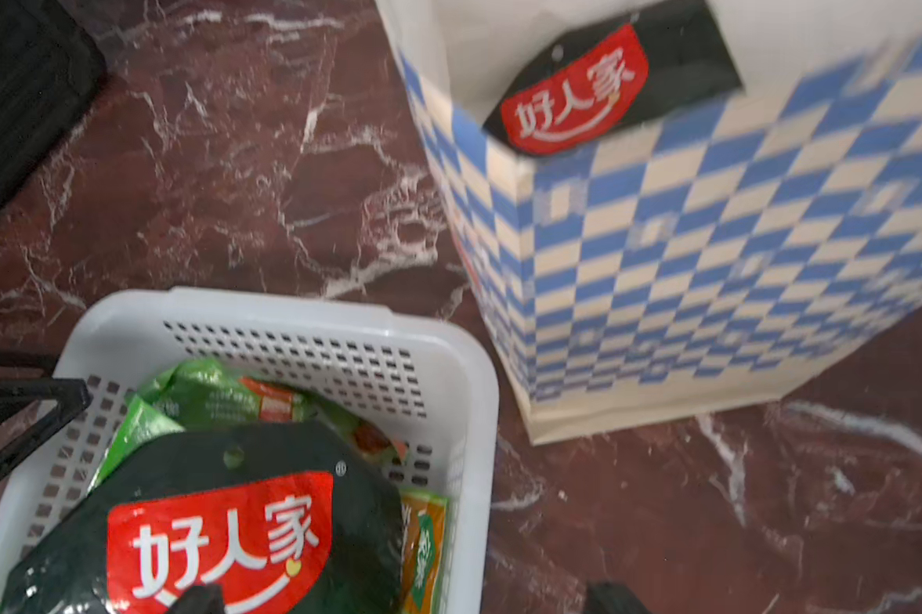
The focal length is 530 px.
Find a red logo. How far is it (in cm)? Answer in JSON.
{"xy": [248, 539], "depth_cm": 23.2}
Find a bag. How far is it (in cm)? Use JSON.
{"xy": [844, 187], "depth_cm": 12.7}
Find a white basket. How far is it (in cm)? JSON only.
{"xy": [405, 370], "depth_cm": 30.6}
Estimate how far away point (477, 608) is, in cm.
22.7
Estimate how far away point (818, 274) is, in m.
0.17
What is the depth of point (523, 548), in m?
0.33
